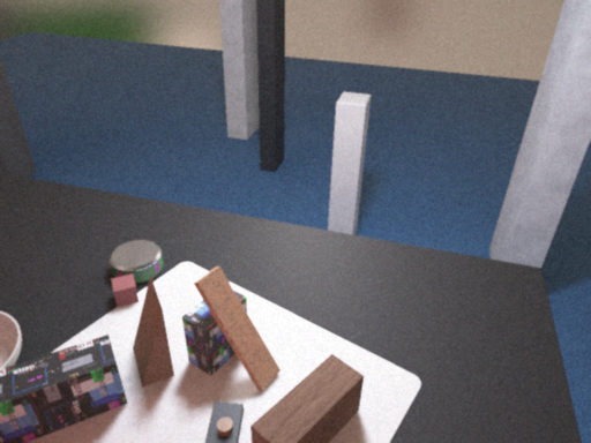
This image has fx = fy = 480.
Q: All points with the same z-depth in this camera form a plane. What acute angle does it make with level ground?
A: 57 deg.
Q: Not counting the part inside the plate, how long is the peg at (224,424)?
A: 0.010m.
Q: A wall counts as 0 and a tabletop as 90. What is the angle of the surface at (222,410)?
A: 90 deg.
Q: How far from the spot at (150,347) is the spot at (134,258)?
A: 0.230m.
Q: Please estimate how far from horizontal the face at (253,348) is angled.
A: 53 deg.
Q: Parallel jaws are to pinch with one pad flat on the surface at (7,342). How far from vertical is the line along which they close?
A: 41 deg.
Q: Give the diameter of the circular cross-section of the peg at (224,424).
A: 0.018m.
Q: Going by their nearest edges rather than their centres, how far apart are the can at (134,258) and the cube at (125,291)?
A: 0.011m.
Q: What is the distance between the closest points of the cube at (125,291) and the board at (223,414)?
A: 0.242m.
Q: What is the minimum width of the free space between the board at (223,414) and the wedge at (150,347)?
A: 0.079m.
